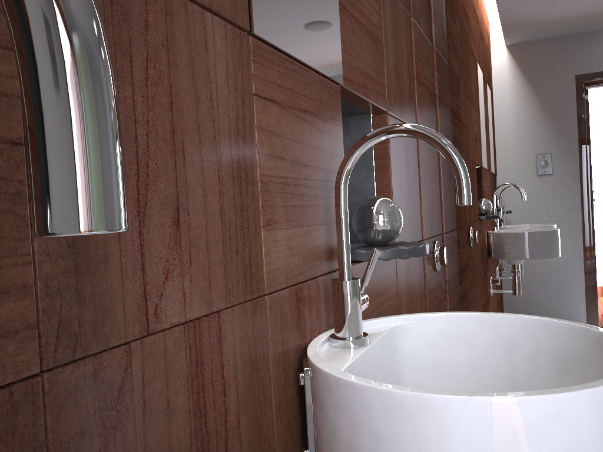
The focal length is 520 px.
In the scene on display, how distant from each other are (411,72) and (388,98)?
0.29m

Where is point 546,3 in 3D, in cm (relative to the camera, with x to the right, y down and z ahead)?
(88, -80, 189)

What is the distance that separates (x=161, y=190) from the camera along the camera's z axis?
1.54 feet

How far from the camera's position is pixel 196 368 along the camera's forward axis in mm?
506

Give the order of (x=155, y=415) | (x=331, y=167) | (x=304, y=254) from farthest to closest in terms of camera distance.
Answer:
(x=331, y=167), (x=304, y=254), (x=155, y=415)

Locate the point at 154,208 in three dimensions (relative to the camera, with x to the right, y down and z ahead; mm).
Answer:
(-130, -15, 461)

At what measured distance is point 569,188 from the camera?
1.88 meters

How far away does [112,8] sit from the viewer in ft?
1.40

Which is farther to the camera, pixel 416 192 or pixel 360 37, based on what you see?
pixel 416 192

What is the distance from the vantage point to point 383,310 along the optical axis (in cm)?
110

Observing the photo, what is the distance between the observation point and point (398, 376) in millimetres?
866

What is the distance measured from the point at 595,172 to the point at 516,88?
0.41m

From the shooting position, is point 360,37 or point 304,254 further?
point 360,37

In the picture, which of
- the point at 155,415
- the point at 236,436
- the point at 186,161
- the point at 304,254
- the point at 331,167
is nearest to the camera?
the point at 155,415

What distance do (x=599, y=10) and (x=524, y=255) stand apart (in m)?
0.90

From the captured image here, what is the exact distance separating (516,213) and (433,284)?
596 mm

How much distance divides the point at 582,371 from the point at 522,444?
324mm

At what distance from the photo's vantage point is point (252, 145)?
624 mm

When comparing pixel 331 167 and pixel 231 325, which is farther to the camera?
pixel 331 167

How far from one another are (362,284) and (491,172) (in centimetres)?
139

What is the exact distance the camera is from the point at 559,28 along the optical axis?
6.15ft

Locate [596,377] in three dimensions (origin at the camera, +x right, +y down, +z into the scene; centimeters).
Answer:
(41, 21, 72)

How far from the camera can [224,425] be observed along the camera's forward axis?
1.78 ft
